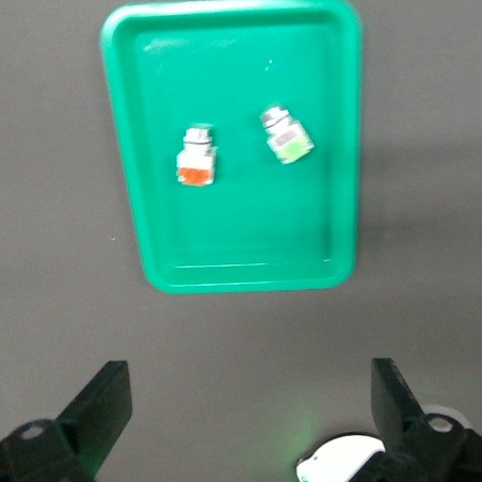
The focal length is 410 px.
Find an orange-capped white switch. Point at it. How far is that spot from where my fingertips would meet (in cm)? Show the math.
Where the fingertips would meet: pixel (252, 386), depth ≈ 16.4 cm
Orange-capped white switch: pixel (195, 157), depth ≈ 46.5 cm
Forward = object depth - fingertip depth = 46.5 - 16.4 = 30.1 cm
Right of the fingertips ≈ -8.3 cm
Down from the fingertips ≈ -14.5 cm
Distance = sqrt(forward^2 + right^2 + down^2) = sqrt(30.1^2 + (-8.3)^2 + (-14.5)^2) = 34.4 cm
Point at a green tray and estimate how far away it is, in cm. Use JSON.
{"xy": [244, 238], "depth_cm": 53.2}
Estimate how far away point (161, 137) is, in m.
0.482
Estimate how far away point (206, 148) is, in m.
0.464
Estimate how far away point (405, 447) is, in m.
0.096
